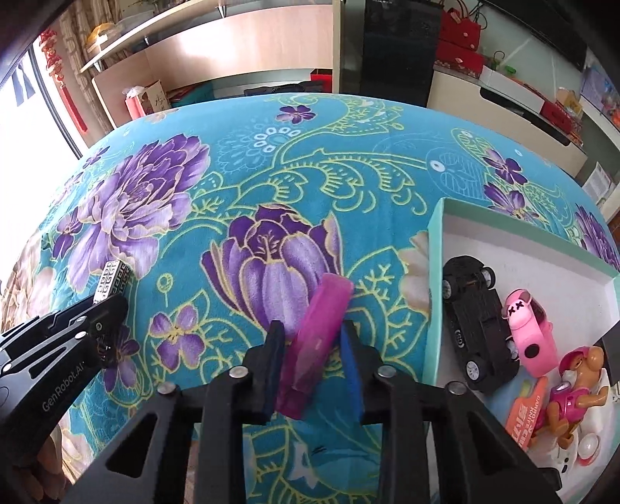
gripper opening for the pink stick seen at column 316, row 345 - 2.0cm
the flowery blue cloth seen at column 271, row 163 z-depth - 18.7cm
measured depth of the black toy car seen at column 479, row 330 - 9.0cm
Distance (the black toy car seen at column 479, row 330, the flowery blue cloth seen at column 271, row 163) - 19.0cm
